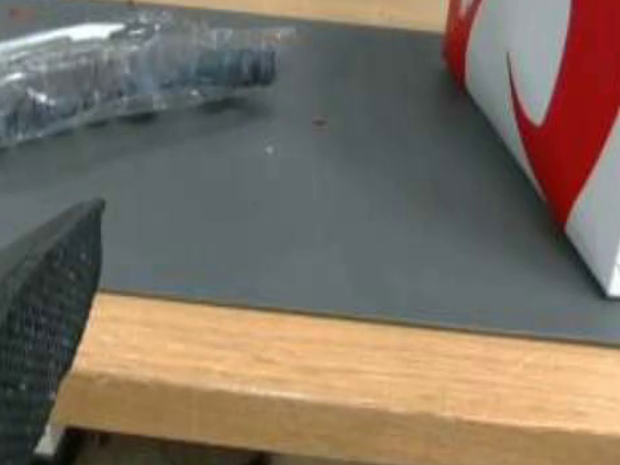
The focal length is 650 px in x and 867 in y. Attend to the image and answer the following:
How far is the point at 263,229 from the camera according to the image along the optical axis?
33.6 centimetres

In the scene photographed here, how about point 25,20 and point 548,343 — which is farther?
point 25,20

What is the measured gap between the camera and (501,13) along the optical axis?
0.397 meters

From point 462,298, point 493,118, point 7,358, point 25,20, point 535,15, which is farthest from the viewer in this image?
point 25,20

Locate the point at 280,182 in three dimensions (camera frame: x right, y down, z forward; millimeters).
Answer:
(-17, -22, 376)

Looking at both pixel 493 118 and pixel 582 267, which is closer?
pixel 582 267

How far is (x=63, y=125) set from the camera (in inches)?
15.59

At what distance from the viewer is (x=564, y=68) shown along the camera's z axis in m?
0.332

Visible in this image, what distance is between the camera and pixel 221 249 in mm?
319

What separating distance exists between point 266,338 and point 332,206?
0.101m

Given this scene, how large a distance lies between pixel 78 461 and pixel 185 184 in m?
1.016

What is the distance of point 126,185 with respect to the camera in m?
0.359

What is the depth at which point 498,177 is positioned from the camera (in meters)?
0.398

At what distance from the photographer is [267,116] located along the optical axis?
445 millimetres

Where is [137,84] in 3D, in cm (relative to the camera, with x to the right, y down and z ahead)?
(-11.1, -7.1, 41.2)

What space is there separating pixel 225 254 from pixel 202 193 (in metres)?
0.053

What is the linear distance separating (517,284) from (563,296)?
0.072 feet

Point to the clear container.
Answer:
(114,79)
